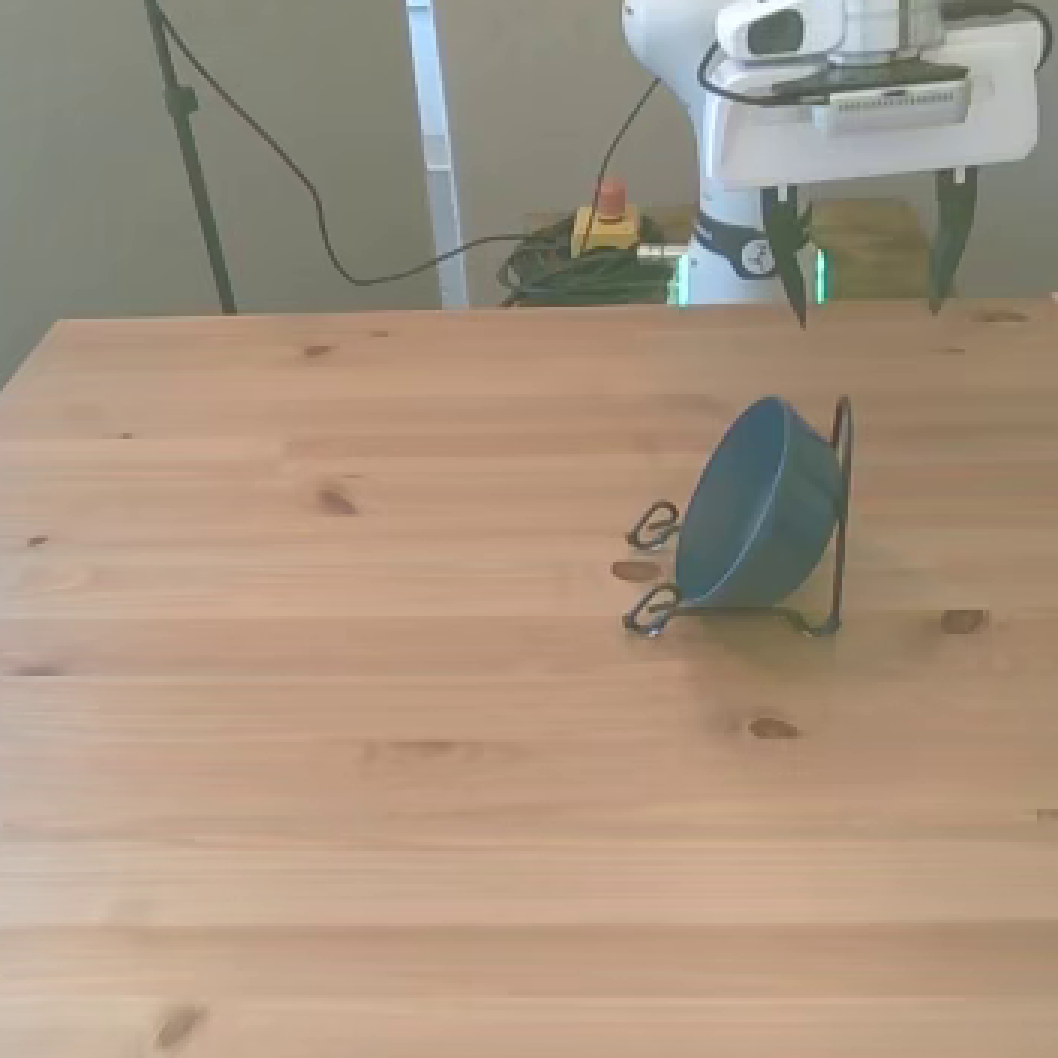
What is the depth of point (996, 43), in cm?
67.3
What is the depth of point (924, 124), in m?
0.694
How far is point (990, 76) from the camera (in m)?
0.683
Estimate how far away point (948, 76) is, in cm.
68.3
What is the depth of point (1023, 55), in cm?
67.5
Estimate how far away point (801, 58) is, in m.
0.661
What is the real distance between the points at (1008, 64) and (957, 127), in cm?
4.4
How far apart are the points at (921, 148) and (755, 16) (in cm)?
12.8
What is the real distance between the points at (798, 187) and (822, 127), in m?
0.040
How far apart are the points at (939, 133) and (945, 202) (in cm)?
4.7
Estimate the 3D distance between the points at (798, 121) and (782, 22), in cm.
6.3
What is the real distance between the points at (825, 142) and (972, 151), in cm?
8.8
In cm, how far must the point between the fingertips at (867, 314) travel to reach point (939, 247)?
6.3
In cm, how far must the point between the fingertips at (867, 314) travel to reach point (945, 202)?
8.8
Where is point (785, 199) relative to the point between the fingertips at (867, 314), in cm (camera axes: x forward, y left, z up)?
-4.6, 6.1, 6.7
